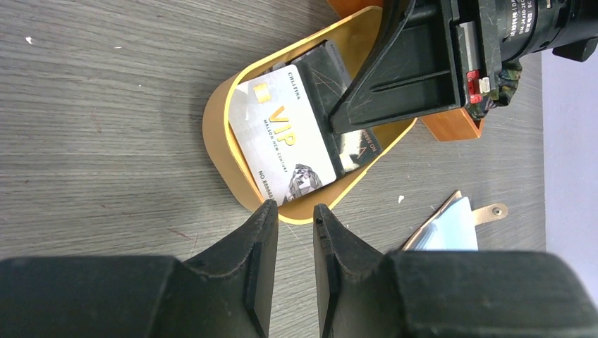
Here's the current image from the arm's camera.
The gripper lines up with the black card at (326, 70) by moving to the right.
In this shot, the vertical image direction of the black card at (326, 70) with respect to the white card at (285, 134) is up.
